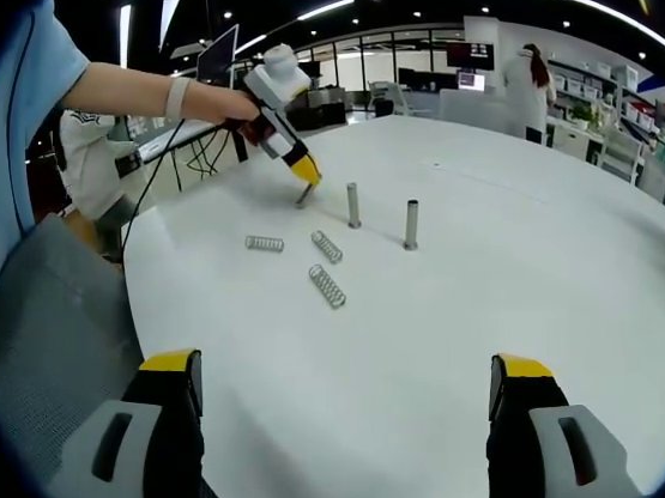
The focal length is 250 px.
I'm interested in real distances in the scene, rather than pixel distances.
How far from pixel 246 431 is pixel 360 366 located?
10.0cm

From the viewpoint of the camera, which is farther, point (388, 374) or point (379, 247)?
point (379, 247)

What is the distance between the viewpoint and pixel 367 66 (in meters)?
4.666

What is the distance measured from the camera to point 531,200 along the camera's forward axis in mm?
344

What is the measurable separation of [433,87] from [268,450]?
5.437m

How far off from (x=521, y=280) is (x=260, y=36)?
6.454 m

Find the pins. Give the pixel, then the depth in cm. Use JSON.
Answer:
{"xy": [354, 206], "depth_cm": 31.1}

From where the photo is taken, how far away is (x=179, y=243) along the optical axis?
35.4 cm

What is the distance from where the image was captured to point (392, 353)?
18.1 centimetres

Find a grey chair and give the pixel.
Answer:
(56, 336)

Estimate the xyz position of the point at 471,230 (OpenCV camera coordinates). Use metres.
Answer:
(0.180, -0.024, 0.295)

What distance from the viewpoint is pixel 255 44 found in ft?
14.598

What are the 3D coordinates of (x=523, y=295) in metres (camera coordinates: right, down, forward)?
(0.191, 0.047, 0.200)

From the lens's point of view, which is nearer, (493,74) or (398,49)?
(493,74)

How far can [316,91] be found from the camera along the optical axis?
4370mm

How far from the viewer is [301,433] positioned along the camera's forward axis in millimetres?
137

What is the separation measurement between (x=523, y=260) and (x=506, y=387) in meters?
0.253

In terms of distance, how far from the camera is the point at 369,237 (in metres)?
0.307
